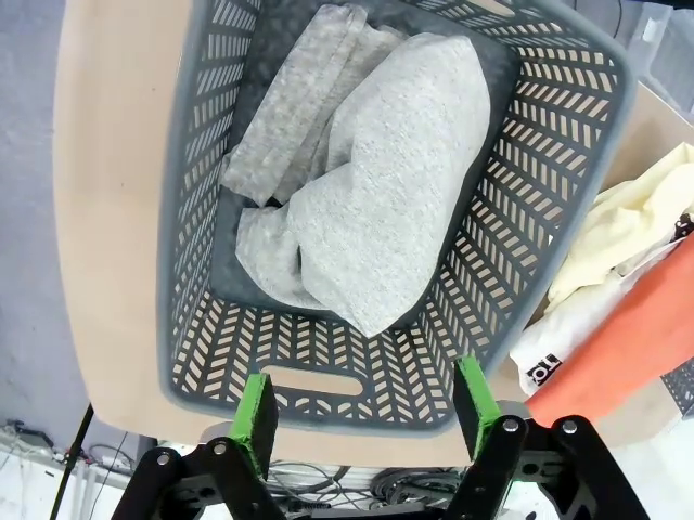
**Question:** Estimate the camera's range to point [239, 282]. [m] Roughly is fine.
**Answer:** Maybe 0.35 m.

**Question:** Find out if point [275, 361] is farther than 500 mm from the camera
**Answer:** no

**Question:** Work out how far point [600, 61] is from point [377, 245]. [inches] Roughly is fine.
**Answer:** Straight line: 7 in.

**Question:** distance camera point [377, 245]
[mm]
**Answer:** 218 mm, roughly.

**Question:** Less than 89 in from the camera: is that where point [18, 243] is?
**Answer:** yes

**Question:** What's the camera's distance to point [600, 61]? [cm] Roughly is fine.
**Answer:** The depth is 17 cm.

